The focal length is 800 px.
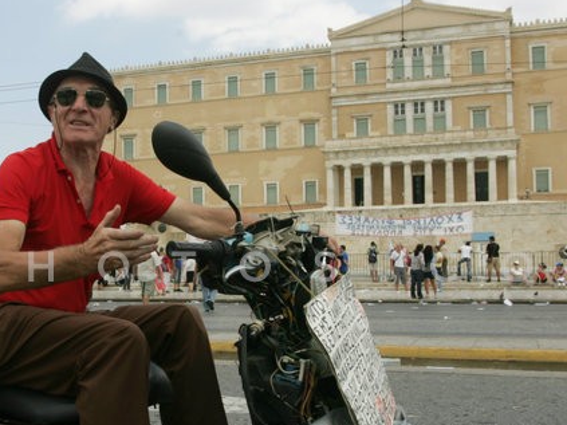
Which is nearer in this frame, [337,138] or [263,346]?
[263,346]

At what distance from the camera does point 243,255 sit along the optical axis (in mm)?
2118

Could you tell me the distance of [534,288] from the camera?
88.1 ft

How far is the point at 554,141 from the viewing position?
222ft

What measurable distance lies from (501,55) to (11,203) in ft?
230

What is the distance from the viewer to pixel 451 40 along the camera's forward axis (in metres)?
69.5

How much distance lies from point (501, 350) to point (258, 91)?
66.6 m

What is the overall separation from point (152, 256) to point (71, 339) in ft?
1.04

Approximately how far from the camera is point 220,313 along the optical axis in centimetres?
1676

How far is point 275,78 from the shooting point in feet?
241

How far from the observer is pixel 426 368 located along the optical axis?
777 centimetres

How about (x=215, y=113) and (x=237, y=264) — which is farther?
(x=215, y=113)

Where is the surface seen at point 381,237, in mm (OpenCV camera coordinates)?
(5777, 1582, 49345)

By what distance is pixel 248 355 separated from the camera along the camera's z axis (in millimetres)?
2136

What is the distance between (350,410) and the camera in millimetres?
1944

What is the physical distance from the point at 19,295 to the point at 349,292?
38.5 inches

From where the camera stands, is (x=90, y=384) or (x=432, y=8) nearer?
(x=90, y=384)

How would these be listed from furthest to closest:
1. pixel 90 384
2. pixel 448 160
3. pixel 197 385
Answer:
1. pixel 448 160
2. pixel 197 385
3. pixel 90 384

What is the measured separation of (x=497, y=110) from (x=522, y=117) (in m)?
1.94

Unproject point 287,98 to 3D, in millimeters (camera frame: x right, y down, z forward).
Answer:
(209, -10098, 72827)

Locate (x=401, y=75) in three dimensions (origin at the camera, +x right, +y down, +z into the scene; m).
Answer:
(9.77, -11.48, 70.54)

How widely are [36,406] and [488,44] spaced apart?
7047 cm

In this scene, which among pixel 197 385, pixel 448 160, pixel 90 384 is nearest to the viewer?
pixel 90 384
